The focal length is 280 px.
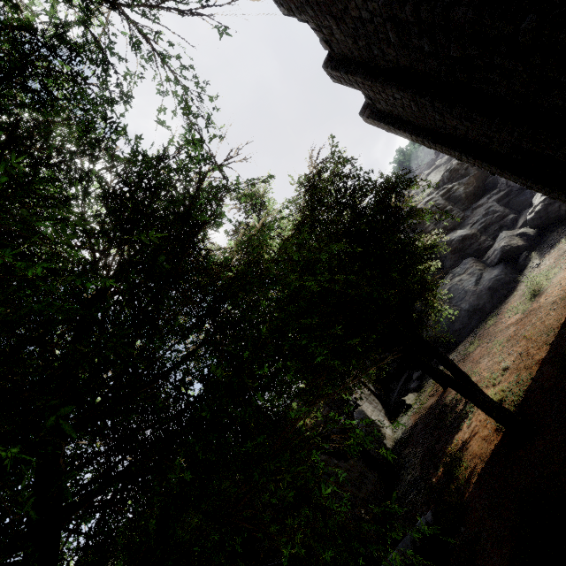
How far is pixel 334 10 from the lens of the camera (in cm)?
751

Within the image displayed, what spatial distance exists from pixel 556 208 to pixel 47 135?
2373 centimetres

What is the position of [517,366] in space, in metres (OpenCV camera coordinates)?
(8.95, 3.18, 10.78)

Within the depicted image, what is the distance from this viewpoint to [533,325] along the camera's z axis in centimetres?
1195

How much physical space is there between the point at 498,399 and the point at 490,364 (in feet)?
10.8

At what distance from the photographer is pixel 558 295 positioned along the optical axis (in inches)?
471

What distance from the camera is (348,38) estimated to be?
9.41m

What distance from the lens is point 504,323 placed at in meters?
15.2

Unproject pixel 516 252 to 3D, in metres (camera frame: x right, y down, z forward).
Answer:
(15.65, -2.04, 18.94)

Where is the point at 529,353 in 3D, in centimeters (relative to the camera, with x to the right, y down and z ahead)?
(940, 268, 1080)

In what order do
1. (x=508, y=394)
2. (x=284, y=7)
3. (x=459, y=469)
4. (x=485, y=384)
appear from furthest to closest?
1. (x=485, y=384)
2. (x=508, y=394)
3. (x=459, y=469)
4. (x=284, y=7)

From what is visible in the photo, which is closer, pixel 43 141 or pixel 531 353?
pixel 43 141

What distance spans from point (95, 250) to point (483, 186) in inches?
1303

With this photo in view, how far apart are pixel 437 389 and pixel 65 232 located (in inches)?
786

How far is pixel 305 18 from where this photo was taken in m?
8.66

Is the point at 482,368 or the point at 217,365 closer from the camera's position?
the point at 217,365

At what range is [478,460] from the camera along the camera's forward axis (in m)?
9.02

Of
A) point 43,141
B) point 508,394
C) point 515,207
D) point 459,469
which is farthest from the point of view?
point 515,207

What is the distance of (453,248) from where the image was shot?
23453mm

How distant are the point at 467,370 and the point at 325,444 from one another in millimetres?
16007

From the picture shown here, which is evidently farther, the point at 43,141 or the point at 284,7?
the point at 284,7

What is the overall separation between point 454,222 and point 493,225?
116 inches

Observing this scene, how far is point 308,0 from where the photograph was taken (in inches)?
303
